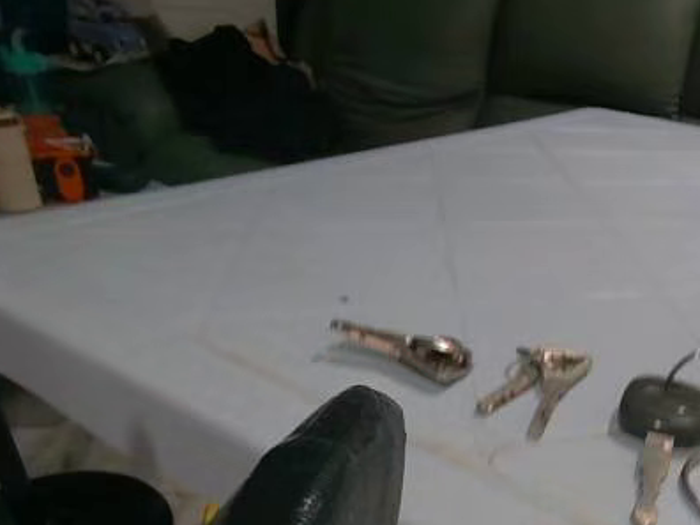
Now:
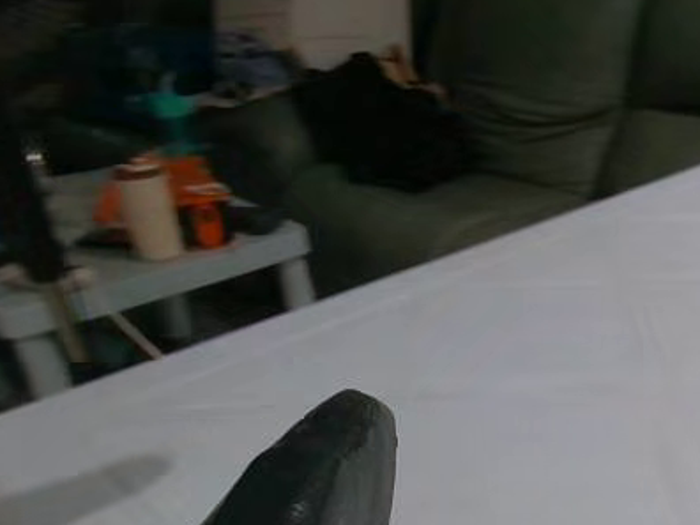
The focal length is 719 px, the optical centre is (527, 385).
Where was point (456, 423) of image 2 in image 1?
[303, 245]
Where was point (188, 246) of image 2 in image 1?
[47, 199]
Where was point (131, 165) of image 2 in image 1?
out of view
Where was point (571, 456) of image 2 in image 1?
[384, 261]
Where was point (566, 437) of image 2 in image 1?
[383, 253]
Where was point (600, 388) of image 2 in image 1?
[412, 233]
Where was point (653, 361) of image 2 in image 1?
[454, 222]
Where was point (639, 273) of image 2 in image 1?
[457, 178]
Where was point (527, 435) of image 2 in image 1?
[354, 252]
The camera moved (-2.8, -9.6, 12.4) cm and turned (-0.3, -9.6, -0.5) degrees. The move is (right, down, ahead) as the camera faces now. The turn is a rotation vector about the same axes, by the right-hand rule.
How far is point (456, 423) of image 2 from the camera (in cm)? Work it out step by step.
Match in image 1: (303, 245)
Lens distortion: small
Corrected for the turn = (303, 245) rotated by (0.3, 9.6, 0.5) degrees = (431, 245)
Parallax in y = 245 - 423 = -178 px
Pixels from centre = 245 - 385 = -140 px
Depth = (focal length · move down - pixels from centre · move ahead) / parallax = (719 · (-9.6) - (-140) · 12.4) / (-178) = (-6902.4 - (-1736)) / (-178) = -5166.4 / (-178) = 29.0 cm
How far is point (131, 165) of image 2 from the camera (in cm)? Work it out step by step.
Match in image 1: out of view, so can't triangulate
Depth ≈ 110.0 cm
